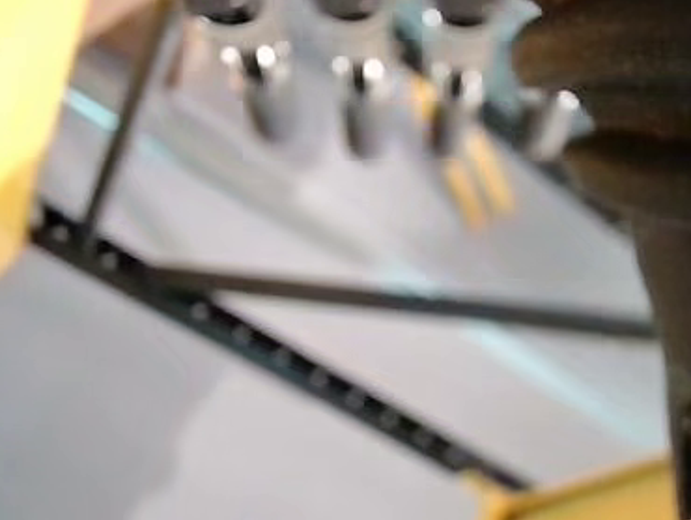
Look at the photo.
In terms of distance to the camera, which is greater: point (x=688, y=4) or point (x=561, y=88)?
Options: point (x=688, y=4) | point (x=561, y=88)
point (x=561, y=88)
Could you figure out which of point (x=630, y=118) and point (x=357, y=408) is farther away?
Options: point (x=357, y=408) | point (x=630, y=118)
point (x=357, y=408)
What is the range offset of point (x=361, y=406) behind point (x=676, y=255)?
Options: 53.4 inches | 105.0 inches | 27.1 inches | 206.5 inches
27.1 inches
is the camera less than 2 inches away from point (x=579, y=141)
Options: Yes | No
No
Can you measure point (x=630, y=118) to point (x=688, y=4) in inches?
0.6 inches
